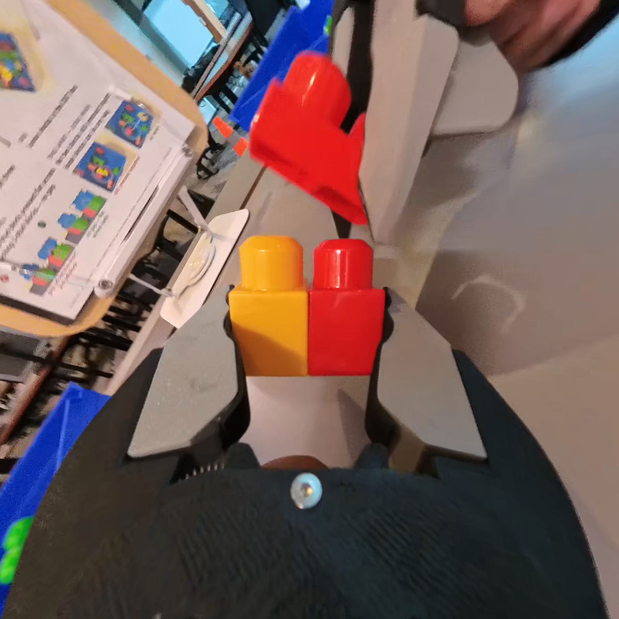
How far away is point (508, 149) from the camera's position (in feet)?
0.591

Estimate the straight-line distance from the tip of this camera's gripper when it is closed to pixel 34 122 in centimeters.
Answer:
34.5

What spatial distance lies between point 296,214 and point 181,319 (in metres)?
0.249

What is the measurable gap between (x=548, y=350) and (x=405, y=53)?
0.137 m

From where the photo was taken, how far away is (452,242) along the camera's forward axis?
0.179m

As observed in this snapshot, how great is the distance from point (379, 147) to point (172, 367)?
10.1 centimetres

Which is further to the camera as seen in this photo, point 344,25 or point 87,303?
point 87,303

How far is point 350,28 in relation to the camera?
11.4cm

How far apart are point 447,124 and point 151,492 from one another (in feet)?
0.456

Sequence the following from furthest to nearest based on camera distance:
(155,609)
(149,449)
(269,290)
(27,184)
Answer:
(27,184) → (269,290) → (149,449) → (155,609)

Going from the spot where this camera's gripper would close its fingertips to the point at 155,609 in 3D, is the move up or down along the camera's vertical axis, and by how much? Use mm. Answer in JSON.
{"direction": "down", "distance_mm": 57}

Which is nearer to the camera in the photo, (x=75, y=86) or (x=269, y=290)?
(x=269, y=290)

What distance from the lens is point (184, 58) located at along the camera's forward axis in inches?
192.83

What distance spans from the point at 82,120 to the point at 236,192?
26.4 centimetres

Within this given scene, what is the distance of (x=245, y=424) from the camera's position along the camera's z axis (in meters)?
0.078

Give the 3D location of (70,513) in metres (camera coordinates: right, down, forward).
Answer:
(-0.046, 0.039, 0.050)

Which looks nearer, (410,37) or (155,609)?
(155,609)

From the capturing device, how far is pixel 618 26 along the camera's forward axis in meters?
0.166

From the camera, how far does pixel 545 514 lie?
0.164 feet

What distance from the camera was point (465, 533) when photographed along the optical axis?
0.044 meters

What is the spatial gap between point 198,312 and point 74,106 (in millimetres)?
346

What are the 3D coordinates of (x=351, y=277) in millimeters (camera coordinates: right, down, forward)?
(17, -13, 105)

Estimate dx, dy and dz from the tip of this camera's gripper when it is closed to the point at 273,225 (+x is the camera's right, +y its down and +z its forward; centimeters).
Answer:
(-4.9, -10.3, 20.9)

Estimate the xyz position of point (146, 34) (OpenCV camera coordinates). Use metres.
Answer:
(-3.041, -5.135, 4.847)

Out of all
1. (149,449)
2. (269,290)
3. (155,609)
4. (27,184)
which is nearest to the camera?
(155,609)

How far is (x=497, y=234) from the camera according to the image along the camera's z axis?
162 millimetres

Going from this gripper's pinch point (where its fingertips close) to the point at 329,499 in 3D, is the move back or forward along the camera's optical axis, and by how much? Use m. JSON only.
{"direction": "back", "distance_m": 0.104}
